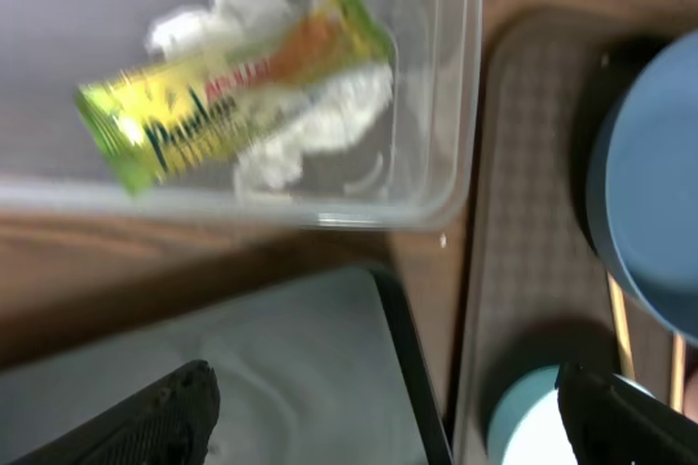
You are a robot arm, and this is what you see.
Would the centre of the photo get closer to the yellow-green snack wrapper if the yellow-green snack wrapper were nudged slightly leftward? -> no
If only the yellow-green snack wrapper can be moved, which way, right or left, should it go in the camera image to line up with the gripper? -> right
